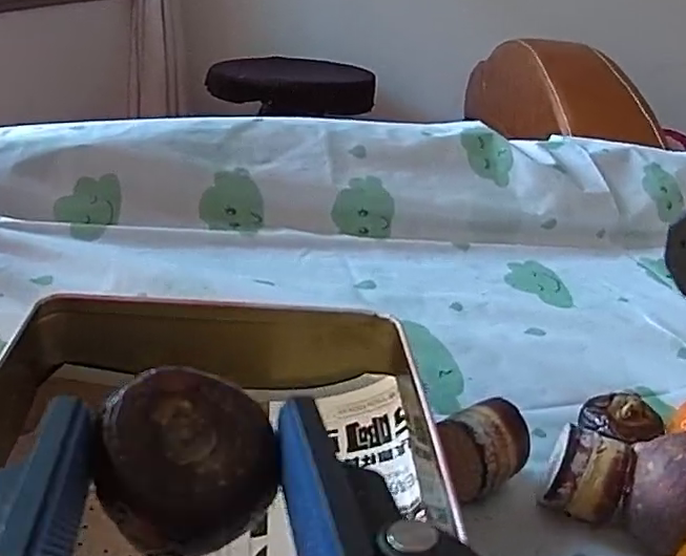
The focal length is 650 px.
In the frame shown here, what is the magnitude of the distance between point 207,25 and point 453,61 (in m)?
1.00

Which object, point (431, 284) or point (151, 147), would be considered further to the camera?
point (151, 147)

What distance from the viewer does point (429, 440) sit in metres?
0.20

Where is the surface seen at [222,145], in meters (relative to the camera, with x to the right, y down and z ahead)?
(-0.083, -0.093, 0.439)

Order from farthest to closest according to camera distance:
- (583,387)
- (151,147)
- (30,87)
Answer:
(30,87) > (151,147) > (583,387)

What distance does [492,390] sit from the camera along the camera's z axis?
0.30 metres

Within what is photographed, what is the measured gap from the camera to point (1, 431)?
19.9cm

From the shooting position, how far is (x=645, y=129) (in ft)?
4.33

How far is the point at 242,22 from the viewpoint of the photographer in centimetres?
242.1

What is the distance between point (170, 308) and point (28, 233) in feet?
0.58

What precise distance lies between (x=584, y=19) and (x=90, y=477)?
266.2cm

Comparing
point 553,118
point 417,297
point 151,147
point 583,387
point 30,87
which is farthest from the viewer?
point 30,87

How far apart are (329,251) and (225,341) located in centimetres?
16.3

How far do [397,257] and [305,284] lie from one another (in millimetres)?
79

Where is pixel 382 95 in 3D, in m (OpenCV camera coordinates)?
(0.179, -0.724, 2.521)

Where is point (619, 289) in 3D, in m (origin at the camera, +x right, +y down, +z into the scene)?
(0.193, 0.009, 0.415)

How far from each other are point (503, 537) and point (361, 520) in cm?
15.4

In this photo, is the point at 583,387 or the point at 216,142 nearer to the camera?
the point at 583,387

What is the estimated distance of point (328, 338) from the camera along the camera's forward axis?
26.2cm

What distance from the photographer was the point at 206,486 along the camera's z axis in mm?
105

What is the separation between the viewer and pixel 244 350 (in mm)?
263

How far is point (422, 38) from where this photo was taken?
7.919ft

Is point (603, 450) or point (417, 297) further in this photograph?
point (417, 297)
